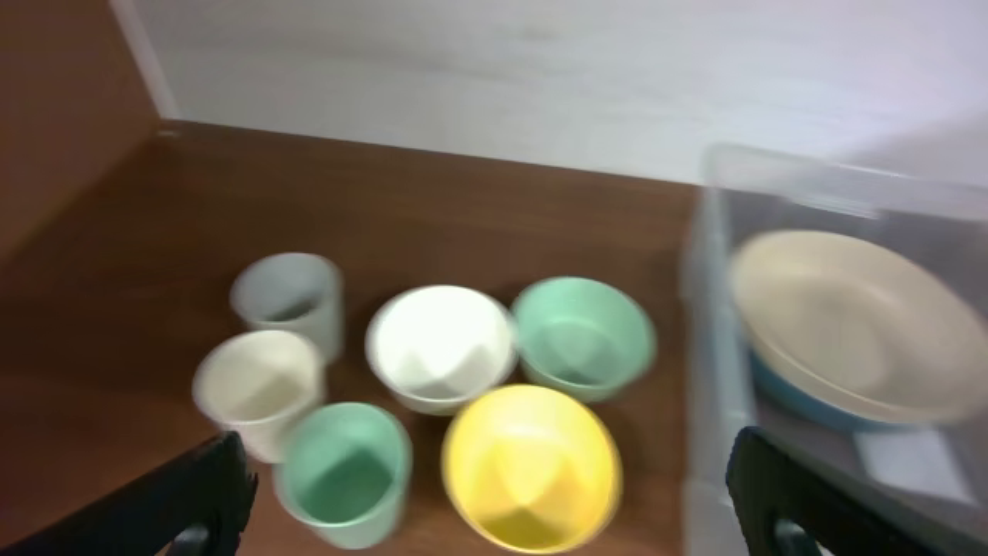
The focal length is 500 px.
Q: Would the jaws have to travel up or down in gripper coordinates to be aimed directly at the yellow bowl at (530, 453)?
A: Down.
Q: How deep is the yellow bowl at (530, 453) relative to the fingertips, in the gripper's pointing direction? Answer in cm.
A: About 22.1 cm.
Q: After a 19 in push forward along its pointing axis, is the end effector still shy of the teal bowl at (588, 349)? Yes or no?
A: No.
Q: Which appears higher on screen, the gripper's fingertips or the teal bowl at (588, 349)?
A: The teal bowl at (588, 349).
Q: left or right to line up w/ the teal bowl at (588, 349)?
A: Right.
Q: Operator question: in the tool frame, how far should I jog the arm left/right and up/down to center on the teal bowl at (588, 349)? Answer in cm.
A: Right 8.7 cm, down 19.5 cm.
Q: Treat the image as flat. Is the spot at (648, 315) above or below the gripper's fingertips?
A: Above.
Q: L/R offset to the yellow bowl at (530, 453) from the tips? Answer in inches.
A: Right 1.0 in.
